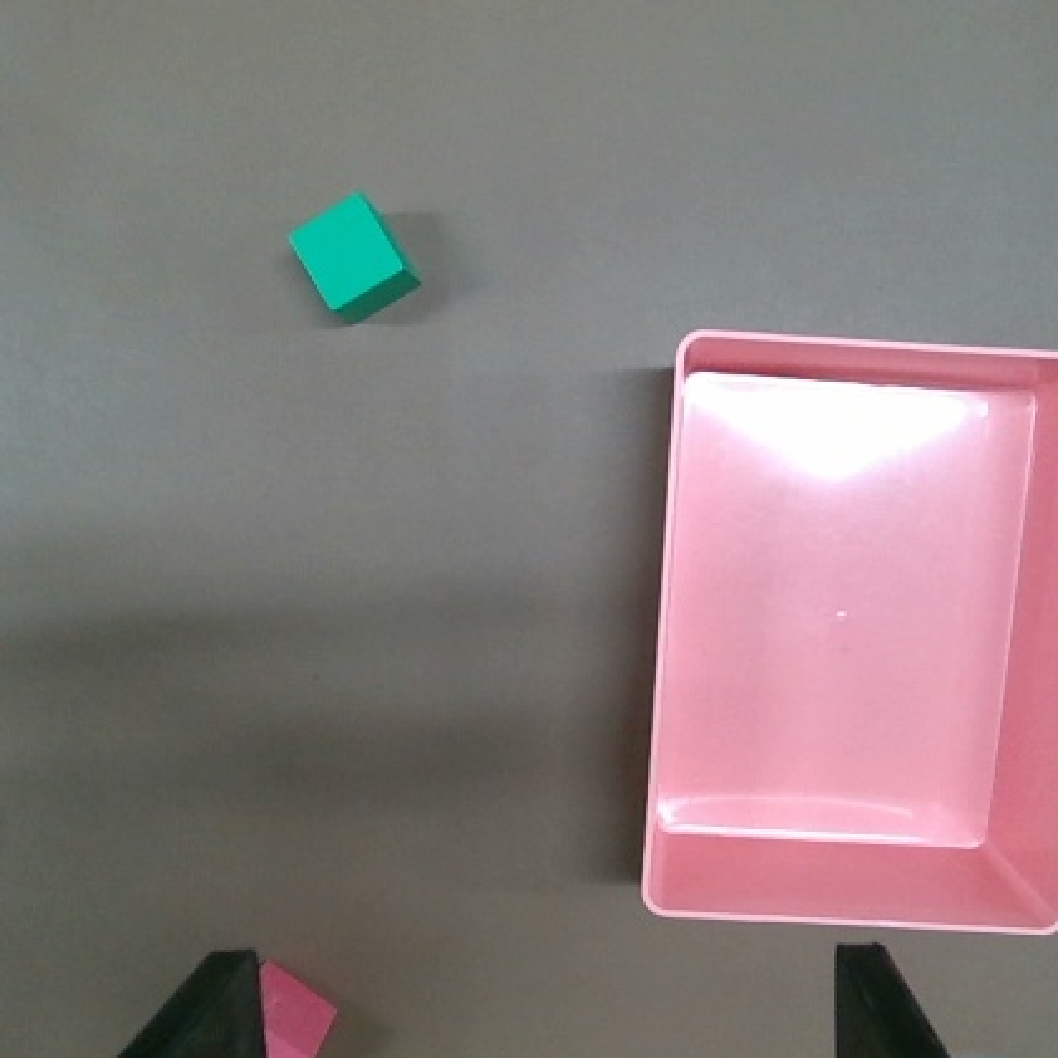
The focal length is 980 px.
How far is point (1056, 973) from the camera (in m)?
0.659
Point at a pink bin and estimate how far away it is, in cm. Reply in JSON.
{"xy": [895, 513], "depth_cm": 61.0}
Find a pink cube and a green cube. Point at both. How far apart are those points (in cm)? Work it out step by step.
Pink cube: at (297, 1016), depth ≈ 63.6 cm
Green cube: at (348, 252), depth ≈ 54.0 cm
Offset in the image plane ≈ 47.1 cm
Depth offset = 63.6 − 54.0 = 9.6 cm
Straight-line distance = √(offset in the image plane² + depth offset²) = √(47.1² + 9.6²) = 48.1 cm
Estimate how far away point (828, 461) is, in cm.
60.5
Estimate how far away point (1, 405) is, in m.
0.605
